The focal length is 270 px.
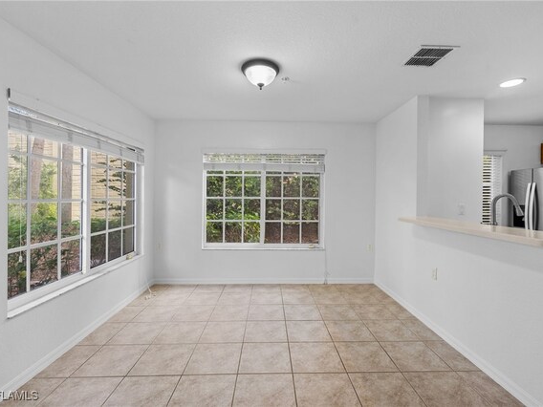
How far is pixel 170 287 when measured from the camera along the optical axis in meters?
4.04

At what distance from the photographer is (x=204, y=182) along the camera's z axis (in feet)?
13.8

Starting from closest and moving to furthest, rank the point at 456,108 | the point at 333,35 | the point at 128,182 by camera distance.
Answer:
the point at 333,35 < the point at 456,108 < the point at 128,182

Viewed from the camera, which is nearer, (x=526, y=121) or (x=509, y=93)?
(x=509, y=93)

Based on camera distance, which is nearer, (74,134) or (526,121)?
(74,134)

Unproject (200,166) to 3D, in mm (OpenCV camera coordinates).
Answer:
(-1063, -552, 4149)

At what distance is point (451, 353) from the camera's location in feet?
7.65

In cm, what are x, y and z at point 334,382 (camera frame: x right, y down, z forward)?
(45, 129, 196)

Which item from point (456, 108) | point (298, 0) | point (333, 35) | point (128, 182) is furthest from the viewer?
point (128, 182)

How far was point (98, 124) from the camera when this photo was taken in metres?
2.80

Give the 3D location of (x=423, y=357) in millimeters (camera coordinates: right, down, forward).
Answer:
(1272, 1285, 2258)

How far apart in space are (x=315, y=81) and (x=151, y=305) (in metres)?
3.16

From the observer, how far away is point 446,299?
2.57 meters

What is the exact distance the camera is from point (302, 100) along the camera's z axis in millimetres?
3212

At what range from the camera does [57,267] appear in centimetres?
243

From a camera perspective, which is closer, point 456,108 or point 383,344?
point 383,344

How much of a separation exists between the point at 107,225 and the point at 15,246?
115cm

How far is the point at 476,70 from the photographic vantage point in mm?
2360

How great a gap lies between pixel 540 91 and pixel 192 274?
4.78 meters

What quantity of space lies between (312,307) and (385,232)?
1519 mm

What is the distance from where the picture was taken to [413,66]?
7.62 ft

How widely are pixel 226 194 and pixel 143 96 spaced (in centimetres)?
173

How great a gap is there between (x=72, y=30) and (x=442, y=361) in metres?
3.71
